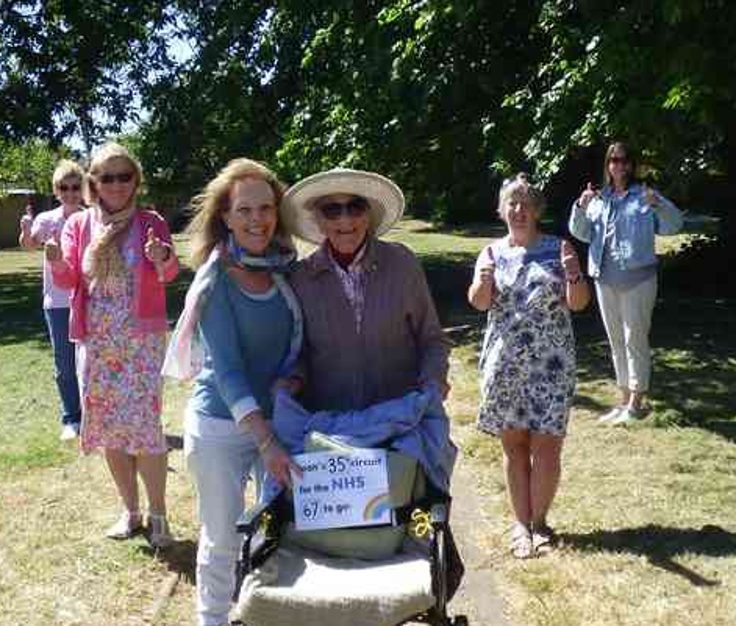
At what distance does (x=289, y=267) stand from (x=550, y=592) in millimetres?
2148

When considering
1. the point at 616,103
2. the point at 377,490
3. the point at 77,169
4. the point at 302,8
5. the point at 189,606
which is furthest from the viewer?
the point at 302,8

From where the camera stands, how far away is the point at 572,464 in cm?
720

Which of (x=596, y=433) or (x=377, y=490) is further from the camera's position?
(x=596, y=433)

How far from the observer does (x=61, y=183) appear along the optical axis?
25.3 feet

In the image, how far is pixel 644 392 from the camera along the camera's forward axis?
8643mm

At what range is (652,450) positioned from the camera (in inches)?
295

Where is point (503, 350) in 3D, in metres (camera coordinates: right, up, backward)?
(0.70, -0.19, -5.58)

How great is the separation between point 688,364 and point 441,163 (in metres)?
4.62

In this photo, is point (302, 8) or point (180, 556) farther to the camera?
point (302, 8)

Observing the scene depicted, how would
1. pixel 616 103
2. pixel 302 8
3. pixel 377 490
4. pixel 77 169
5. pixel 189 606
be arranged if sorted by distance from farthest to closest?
pixel 302 8 → pixel 616 103 → pixel 77 169 → pixel 189 606 → pixel 377 490

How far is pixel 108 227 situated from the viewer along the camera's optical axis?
5506 mm

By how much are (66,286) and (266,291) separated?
217cm

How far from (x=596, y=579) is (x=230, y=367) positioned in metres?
2.30

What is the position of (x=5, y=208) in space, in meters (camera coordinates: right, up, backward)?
(-14.30, 4.11, -42.98)

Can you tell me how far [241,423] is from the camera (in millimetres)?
3799

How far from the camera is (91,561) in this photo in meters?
5.61

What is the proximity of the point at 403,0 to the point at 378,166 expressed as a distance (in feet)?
7.64

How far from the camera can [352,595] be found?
3.27 metres

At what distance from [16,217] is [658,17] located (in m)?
38.4

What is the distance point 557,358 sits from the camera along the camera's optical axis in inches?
218

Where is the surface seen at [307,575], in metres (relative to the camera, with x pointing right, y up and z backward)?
(-0.20, -0.85, -3.45)
